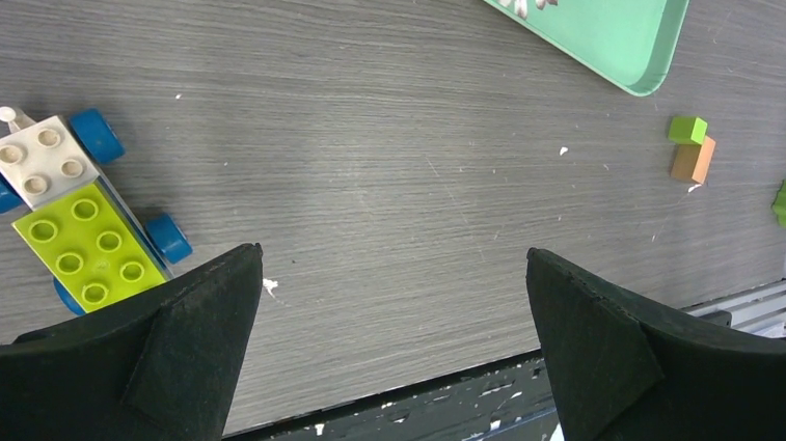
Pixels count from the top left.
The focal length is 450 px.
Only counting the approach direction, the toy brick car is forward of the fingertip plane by 20 mm.
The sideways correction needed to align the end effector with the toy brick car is 122 mm to the left.
